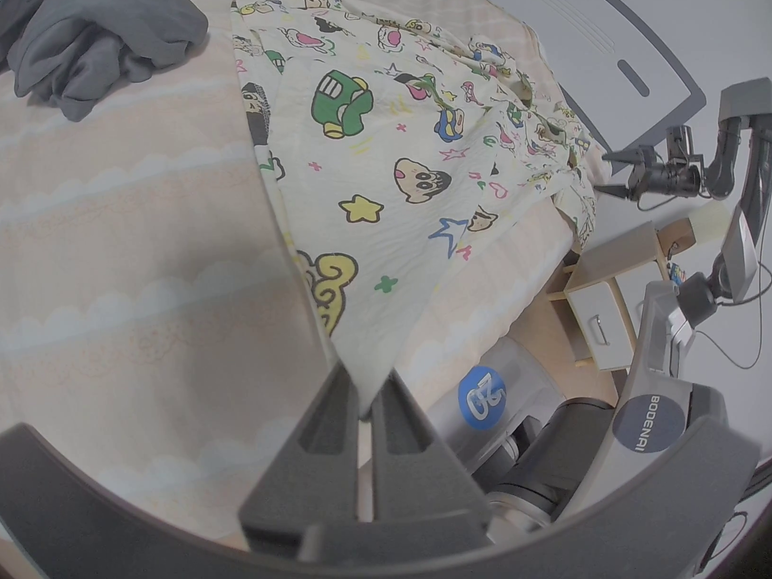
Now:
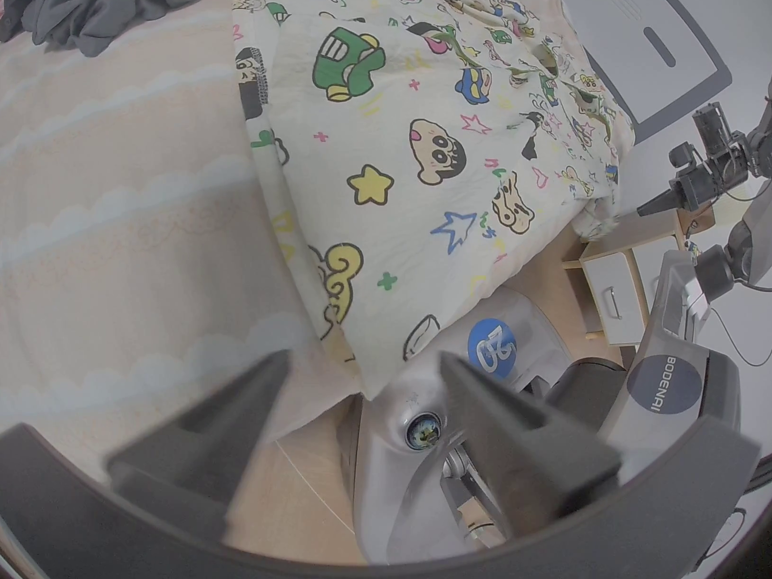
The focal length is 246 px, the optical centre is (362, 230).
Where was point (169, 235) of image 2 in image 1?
[171, 347]
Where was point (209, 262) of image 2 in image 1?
[213, 375]
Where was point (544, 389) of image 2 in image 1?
[536, 429]
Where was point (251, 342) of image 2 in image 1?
[260, 444]
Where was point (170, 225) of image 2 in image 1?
[171, 337]
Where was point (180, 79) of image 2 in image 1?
[168, 165]
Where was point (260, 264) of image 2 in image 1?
[263, 374]
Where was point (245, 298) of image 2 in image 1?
[251, 406]
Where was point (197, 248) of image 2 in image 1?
[200, 361]
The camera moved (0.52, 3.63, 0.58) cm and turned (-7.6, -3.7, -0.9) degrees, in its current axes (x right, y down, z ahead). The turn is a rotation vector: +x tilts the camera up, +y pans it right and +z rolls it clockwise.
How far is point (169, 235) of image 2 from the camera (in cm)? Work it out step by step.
Match in image 1: (171, 347)
Lens distortion: too large to triangulate
Depth by eye ≈ 9.1 cm
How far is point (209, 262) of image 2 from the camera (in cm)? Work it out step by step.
Match in image 1: (213, 375)
Lens distortion: too large to triangulate
Depth by eye ≈ 9.5 cm
